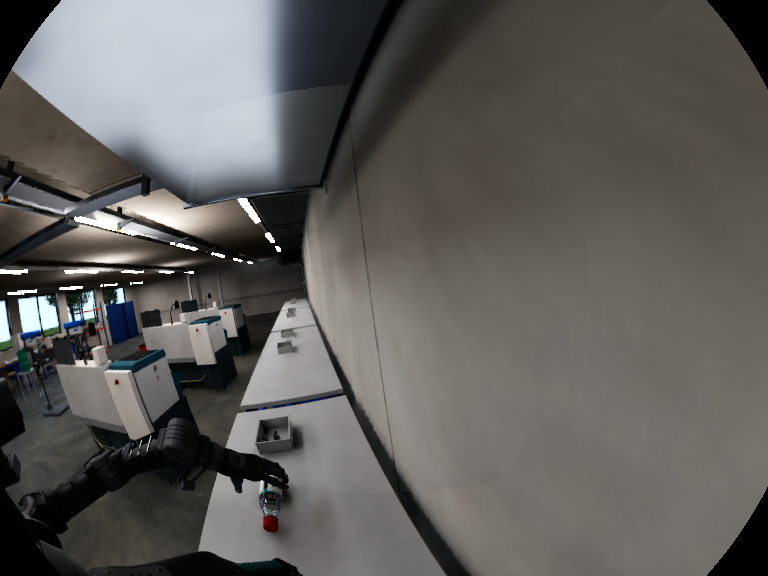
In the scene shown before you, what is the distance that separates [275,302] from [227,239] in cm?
857.8

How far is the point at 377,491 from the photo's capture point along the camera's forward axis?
0.508m

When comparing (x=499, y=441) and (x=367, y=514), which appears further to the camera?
(x=367, y=514)

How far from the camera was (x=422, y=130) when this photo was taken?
27.5cm

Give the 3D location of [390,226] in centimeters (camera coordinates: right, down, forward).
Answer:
(1.1, -10.2, 42.6)

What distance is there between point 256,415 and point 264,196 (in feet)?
5.042

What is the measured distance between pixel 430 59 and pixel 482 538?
64.7 cm

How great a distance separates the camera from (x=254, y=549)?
30.0 centimetres

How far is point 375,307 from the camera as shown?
585mm

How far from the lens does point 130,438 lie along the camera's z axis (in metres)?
1.247

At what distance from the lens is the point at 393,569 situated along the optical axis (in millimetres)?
278

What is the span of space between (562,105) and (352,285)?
724 millimetres

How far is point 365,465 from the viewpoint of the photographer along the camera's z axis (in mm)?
613

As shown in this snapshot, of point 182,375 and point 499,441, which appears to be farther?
point 182,375

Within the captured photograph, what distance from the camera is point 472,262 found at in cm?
23.9

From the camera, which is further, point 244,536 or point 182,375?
point 182,375

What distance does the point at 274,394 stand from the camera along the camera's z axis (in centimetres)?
110.5

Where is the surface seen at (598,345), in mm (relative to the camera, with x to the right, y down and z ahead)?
(134, 36, 121)

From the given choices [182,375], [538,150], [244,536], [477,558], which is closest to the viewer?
[538,150]

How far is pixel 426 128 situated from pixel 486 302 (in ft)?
0.690

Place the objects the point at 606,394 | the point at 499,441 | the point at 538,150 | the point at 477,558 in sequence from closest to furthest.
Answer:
the point at 606,394 → the point at 538,150 → the point at 499,441 → the point at 477,558

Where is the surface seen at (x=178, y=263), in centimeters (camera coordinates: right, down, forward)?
(-749.3, -89.3, 741.6)

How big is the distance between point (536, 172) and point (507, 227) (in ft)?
0.171
